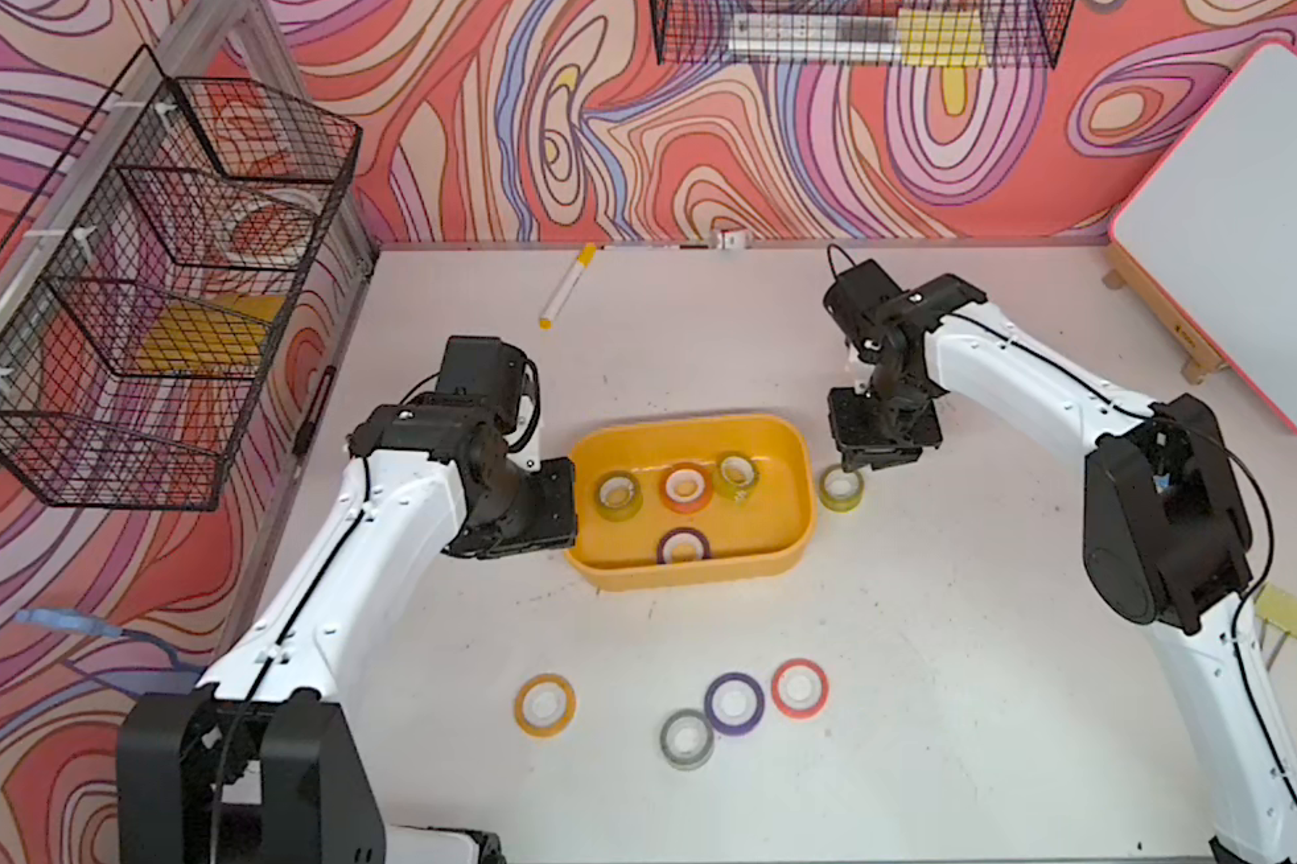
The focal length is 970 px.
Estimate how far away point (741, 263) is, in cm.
120.6
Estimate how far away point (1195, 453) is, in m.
0.609
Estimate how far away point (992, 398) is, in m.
0.697
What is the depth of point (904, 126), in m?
1.140
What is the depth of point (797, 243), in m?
1.267
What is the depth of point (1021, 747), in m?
0.850
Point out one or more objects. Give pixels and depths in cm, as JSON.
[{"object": "orange tape roll", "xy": [546, 704], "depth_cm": 86.8}, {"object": "yellow block in basket", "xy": [194, 337], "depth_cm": 73.0}, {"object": "grey clear tape roll", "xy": [686, 737], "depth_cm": 84.5}]
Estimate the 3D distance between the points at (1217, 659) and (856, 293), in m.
0.391
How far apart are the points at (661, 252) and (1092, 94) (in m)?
0.551
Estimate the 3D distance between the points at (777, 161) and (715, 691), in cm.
61.4
